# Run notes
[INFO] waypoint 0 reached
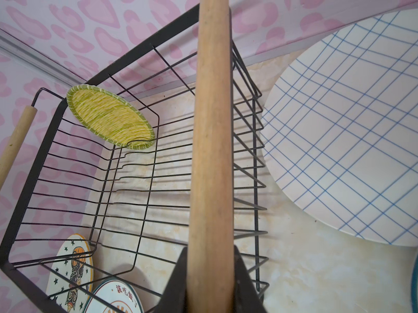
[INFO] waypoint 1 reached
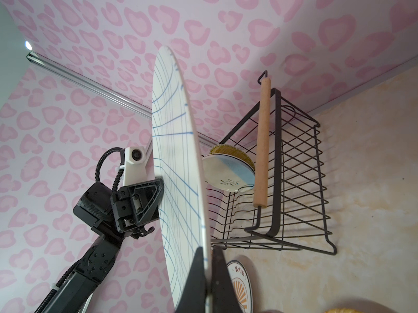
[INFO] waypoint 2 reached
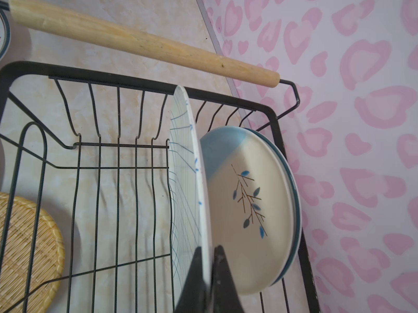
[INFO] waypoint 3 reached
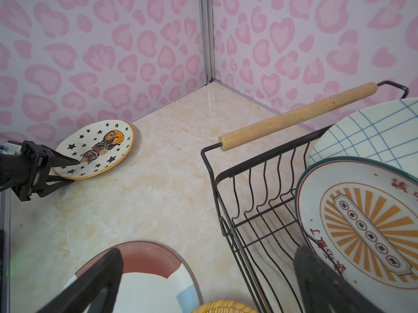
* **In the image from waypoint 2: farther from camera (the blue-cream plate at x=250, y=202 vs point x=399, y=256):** point x=399, y=256
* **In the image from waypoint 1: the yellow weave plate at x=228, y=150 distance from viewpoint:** 22.7 inches
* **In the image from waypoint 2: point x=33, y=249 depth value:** 7.2 inches
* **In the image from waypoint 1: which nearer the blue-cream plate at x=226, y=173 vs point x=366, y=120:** point x=366, y=120
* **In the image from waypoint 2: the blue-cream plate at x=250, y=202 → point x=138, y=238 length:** 7.6 inches
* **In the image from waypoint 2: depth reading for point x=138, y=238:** 11.2 inches
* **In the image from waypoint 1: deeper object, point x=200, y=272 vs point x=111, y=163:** point x=111, y=163
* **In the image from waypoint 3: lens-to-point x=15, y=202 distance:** 16.3 inches
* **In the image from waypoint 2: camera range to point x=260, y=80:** 8.5 inches
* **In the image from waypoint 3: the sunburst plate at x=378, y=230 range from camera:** 8.5 inches
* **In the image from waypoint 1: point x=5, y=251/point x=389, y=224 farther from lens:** point x=5, y=251
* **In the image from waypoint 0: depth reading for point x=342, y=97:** 9.0 inches
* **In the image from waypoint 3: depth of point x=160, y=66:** 24.9 inches
